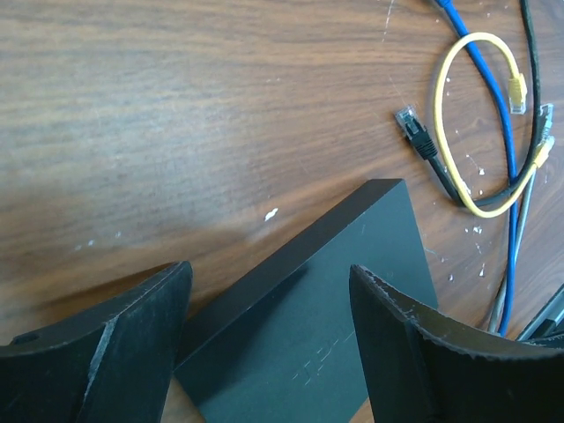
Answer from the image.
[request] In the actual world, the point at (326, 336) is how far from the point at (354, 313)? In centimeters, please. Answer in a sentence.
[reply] A straight line from the point at (326, 336) to the point at (354, 313) would be 4.4 centimeters long.
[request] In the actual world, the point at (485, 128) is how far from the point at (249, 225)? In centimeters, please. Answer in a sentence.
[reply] A straight line from the point at (485, 128) to the point at (249, 225) would be 26.3 centimeters long.
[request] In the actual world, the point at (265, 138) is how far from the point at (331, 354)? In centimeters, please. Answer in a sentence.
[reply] A straight line from the point at (265, 138) to the point at (331, 354) would be 11.5 centimeters long.
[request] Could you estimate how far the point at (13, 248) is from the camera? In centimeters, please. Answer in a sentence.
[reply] The camera is separated from the point at (13, 248) by 11.6 centimeters.
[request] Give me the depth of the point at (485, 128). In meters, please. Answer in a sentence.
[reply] Looking through the camera, the point at (485, 128) is about 0.316 meters away.
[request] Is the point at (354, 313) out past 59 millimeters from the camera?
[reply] yes
